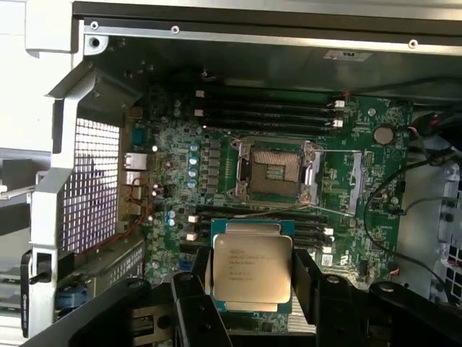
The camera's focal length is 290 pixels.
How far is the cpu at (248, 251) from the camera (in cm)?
14.2
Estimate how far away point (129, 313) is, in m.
0.090
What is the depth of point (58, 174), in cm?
19.0
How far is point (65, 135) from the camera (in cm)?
19.4
